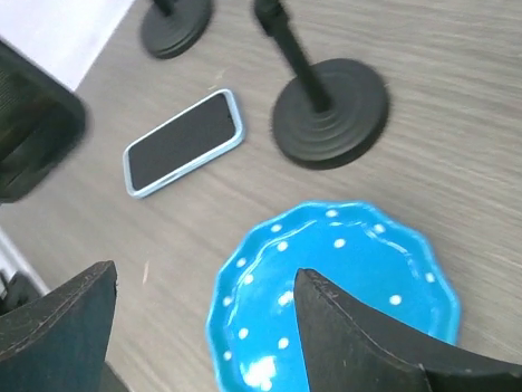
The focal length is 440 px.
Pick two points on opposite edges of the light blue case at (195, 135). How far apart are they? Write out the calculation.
Physical size: about 15.7 cm
Edges: (123, 175), (239, 111)
Size in the image = sqrt((239 - 123)^2 + (175 - 111)^2) = 132 px
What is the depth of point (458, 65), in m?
0.37
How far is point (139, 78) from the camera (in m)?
0.59
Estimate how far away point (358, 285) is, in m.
0.34
